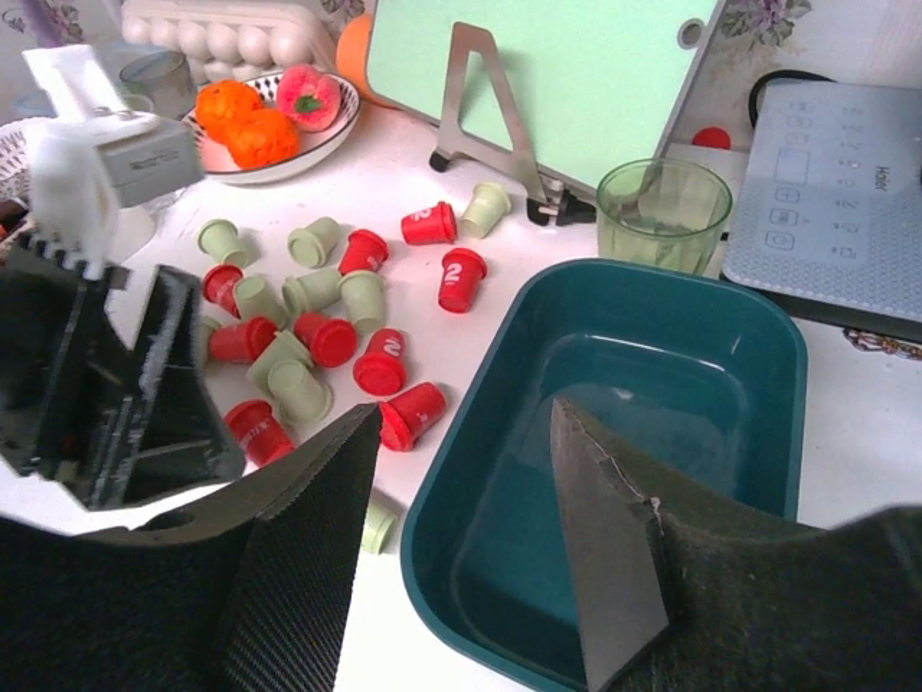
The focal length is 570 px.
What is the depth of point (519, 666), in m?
0.226
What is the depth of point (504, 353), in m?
0.339
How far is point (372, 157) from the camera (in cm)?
59.2
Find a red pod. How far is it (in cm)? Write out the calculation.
Pixel: (379, 371)
Endpoints: (356, 361), (402, 361)
Apparent size = 402 - 356 = 46 px
Actual size ≈ 3.1 cm
Distance from the camera = focal length * actual size / apparent size = 570 * 3.1 / 46 = 38.4 cm
